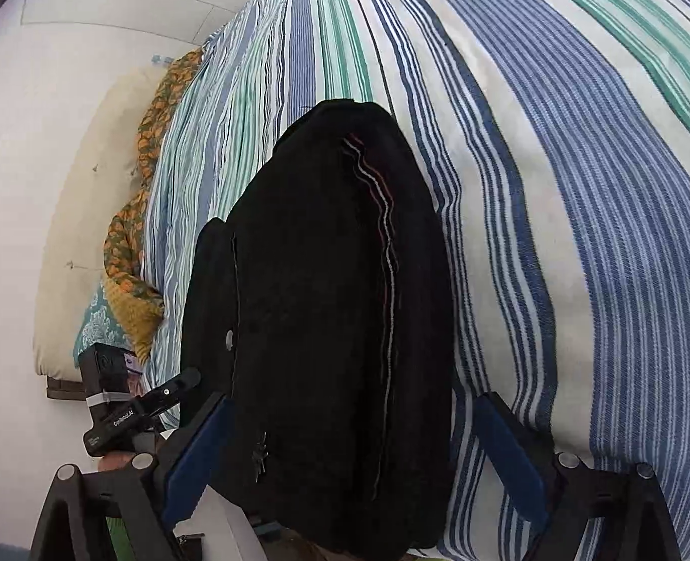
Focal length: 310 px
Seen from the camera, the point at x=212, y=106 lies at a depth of 62 centimetres.
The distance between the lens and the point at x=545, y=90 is 9 centimetres.
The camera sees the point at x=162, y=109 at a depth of 100 centimetres.
